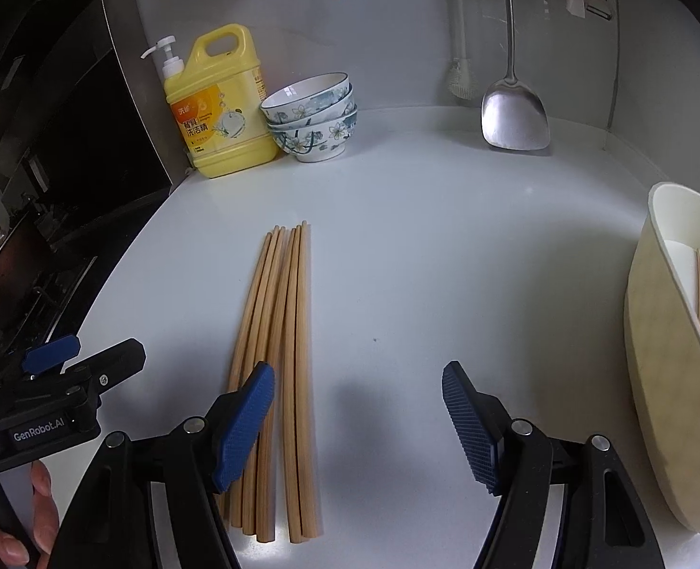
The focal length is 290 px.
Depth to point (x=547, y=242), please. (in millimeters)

203 millimetres.

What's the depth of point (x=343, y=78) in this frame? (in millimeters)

306 millimetres.

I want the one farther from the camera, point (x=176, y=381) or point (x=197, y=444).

Point (x=176, y=381).

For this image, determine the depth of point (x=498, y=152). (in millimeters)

321 millimetres.

